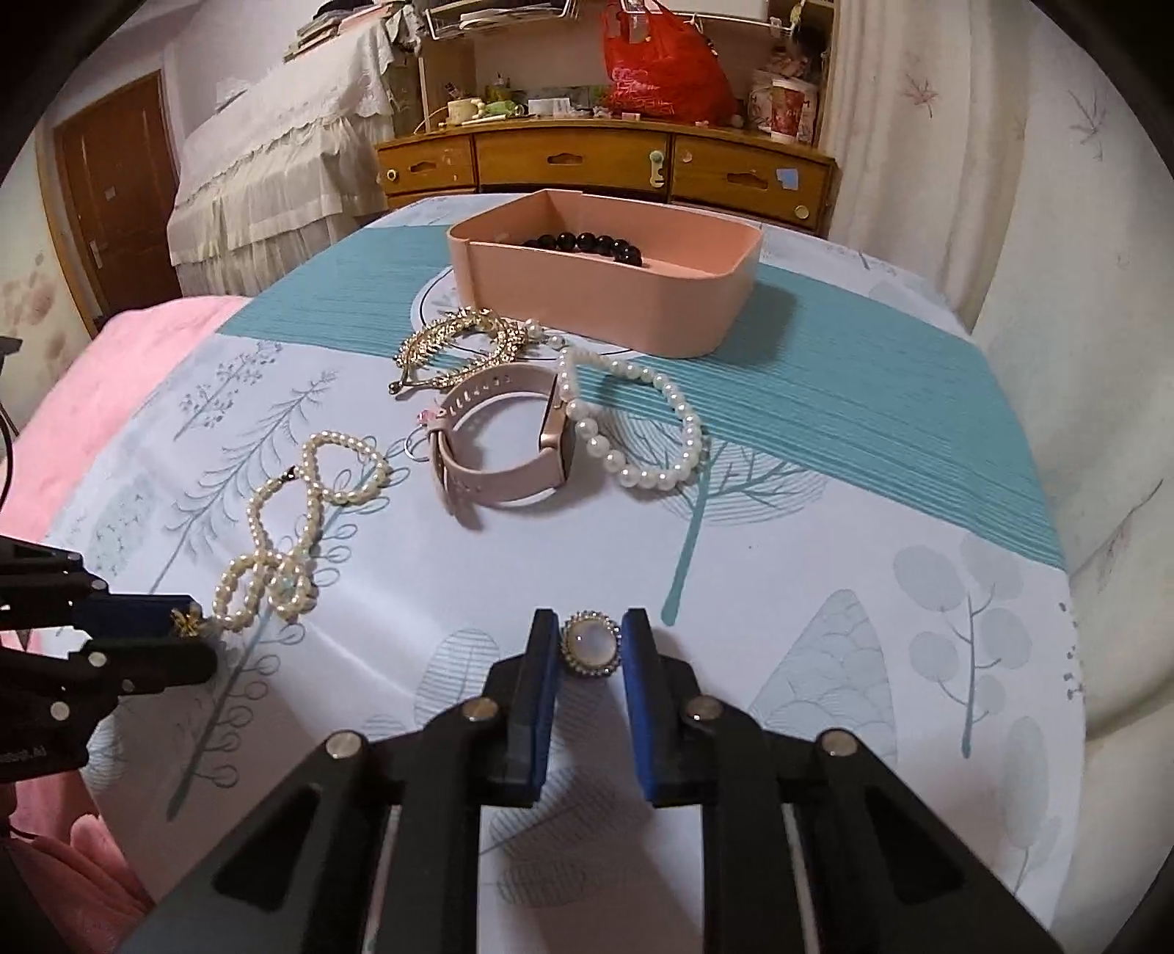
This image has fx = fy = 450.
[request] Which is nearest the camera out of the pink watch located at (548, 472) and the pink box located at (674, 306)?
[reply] pink watch
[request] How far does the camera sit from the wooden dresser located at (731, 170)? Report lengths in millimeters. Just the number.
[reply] 718
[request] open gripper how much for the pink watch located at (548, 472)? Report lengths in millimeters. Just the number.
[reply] 51
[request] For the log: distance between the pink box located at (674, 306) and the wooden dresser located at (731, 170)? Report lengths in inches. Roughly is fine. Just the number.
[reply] 34
